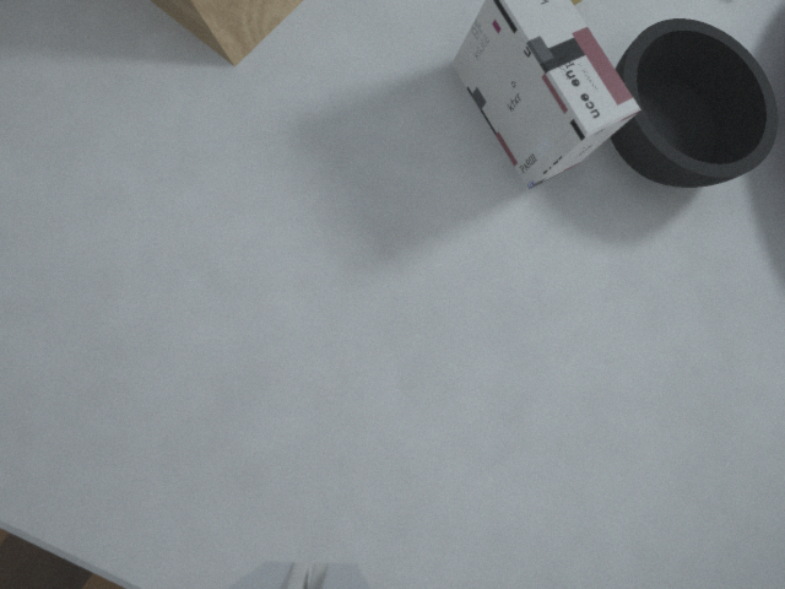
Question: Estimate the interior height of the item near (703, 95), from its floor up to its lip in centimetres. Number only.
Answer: 1.9

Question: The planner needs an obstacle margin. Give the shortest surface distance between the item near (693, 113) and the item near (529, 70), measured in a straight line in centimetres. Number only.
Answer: 1.2

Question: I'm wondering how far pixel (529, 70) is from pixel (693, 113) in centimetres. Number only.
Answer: 8.8

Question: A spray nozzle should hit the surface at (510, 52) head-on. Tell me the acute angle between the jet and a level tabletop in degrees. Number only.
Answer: 0

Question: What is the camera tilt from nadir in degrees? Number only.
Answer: 19

